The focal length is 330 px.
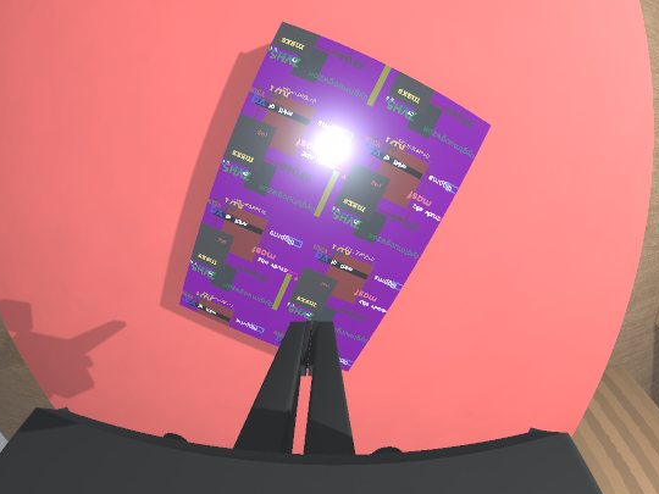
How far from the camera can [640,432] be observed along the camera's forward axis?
3.001 feet

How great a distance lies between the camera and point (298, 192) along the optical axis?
0.219 m

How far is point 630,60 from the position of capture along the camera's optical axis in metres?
0.185

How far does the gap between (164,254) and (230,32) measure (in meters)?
0.194

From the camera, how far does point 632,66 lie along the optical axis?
0.615 feet

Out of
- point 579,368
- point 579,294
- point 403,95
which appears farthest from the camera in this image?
point 579,368

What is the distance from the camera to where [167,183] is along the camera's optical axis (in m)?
0.245

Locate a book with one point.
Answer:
[326,193]

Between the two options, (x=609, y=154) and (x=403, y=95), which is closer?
(x=403, y=95)

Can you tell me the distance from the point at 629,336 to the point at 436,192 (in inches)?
82.13

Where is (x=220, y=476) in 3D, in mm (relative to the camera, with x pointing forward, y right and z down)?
(32, -14, 28)

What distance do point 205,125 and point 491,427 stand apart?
0.468 metres

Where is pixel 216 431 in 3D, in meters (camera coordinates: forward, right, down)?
(0.354, -0.144, 0.234)

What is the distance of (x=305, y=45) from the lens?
0.601 ft

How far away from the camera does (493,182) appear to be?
23.9 cm

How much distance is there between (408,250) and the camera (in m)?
0.232

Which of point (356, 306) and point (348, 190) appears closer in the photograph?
point (348, 190)

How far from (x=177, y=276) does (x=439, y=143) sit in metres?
0.243
